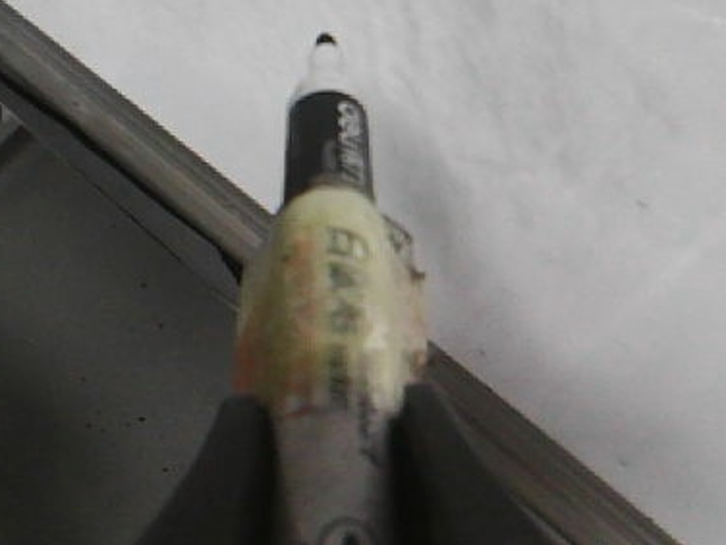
**Would you say the point at column 197, row 116 lies more than 17 inches from where the camera is? (yes/no)**
No

**Would you say the point at column 711, row 410 lies more than 5 inches from where the camera is? (yes/no)**
Yes

**Would you say the point at column 10, row 290 lies more than 30 inches from where the camera is? (yes/no)**
Yes

**Would you say the point at column 18, row 511 lies more than 30 inches from where the camera is? (yes/no)**
Yes

**Would you say the point at column 279, row 118 lies more than 4 inches from where the camera is? (yes/no)**
Yes

**Would you say the point at column 194, row 532 lies more than 8 inches from where the camera is? (yes/no)**
No

**what depth is the point at column 680, row 474 at
Measure in inches. No need to be exact. Digits only.**
9

**Tell me the distance between the point at column 194, row 532 and the point at column 18, row 511. Measure in inches. No need to be exact. Digits only.**
45

